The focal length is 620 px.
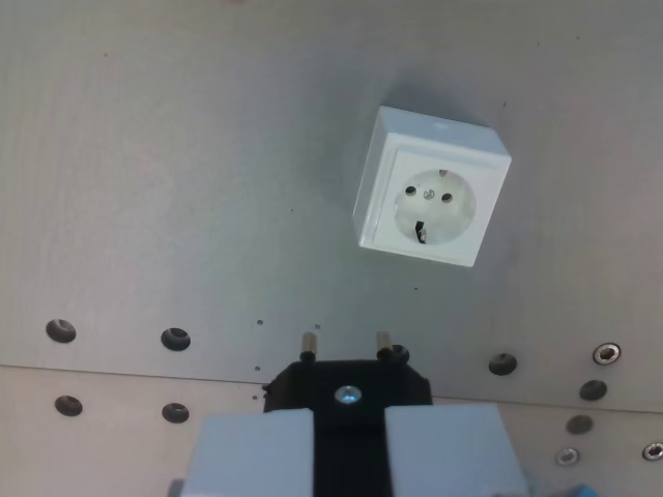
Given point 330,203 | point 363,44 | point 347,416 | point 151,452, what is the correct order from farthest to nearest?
point 151,452, point 330,203, point 363,44, point 347,416

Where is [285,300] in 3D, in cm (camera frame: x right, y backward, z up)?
(-3.1, -38.6, -2.9)

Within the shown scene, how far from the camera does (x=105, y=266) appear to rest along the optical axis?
373mm

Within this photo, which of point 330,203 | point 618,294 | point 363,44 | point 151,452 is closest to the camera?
point 363,44

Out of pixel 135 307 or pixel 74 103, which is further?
pixel 135 307

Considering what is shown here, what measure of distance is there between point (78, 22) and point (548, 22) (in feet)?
0.757

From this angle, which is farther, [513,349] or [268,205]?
[513,349]

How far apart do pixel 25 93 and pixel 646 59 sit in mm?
318

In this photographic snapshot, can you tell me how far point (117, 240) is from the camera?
36.5 cm

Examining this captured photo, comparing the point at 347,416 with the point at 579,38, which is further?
the point at 579,38

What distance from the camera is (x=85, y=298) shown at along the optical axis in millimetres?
384

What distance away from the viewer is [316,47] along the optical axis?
1.035 feet

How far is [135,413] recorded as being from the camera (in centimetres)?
42.8

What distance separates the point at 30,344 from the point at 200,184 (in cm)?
15.9

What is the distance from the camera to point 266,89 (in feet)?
1.067

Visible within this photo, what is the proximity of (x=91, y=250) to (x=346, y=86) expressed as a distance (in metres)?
0.176

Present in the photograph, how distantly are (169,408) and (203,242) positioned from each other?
0.429 feet

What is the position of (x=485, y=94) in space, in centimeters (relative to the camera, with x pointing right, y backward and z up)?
(7.8, -32.7, 8.3)

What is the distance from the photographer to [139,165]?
34.4cm

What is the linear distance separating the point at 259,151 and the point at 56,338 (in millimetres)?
182

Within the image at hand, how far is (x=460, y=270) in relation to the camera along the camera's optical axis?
37.6 cm

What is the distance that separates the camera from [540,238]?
14.43 inches

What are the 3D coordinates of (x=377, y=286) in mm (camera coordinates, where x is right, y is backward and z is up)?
(26, -381, -20)
